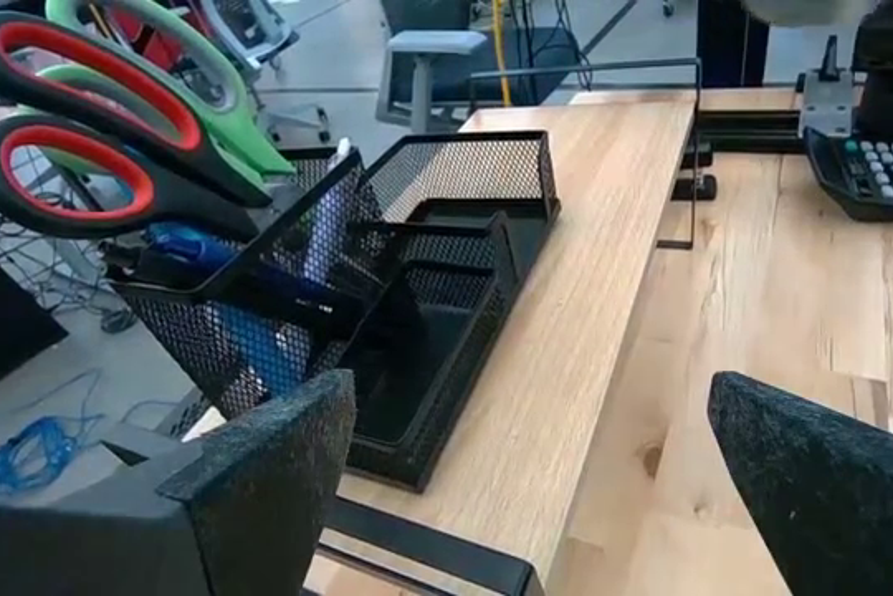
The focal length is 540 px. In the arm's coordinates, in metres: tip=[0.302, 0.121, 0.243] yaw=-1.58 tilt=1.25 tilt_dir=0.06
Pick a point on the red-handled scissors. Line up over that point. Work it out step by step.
Red-handled scissors: at (70, 141)
Spot straight below the gripper: below the image
Offset right in the image ≈ -0.132 m
Offset up in the image ≈ 0.085 m
Image right, in the arm's axes = (cos(yaw), sin(yaw)) = (cos(-1.58), sin(-1.58)) = (-0.009, -1.000)
Image up, in the arm's axes = (-sin(yaw), cos(yaw)) = (1.000, -0.009)
Move = offset right * image right + offset up * image up = -0.132 * (-0.009, -1.000) + 0.085 * (1.000, -0.009) = (0.086, 0.131) m
New position = tip + move = (0.302, 0.121) + (0.086, 0.131) = (0.388, 0.252) m
Distance to move = sqrt(0.086^2 + 0.131^2) = 0.157 m
Lined up already (within 0.02 m)? 0.157 >= 0.02, so no
